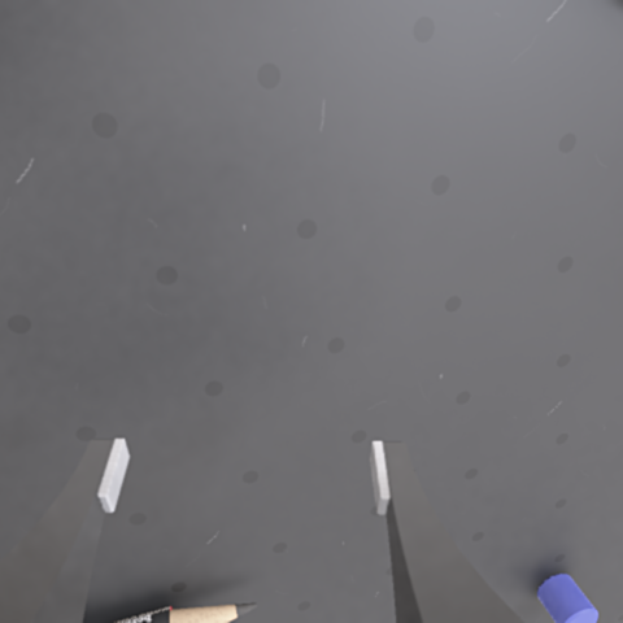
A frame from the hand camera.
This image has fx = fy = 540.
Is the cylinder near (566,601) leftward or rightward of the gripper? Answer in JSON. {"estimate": "right"}
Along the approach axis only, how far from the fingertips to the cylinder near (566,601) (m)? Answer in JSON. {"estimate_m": 0.033}
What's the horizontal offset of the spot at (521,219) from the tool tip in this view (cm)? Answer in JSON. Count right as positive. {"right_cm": 8.7}
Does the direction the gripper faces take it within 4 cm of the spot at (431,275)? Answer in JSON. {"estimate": false}
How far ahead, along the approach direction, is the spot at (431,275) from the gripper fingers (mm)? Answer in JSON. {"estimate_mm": 63}
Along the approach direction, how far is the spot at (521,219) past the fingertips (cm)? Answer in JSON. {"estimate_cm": 7.3}
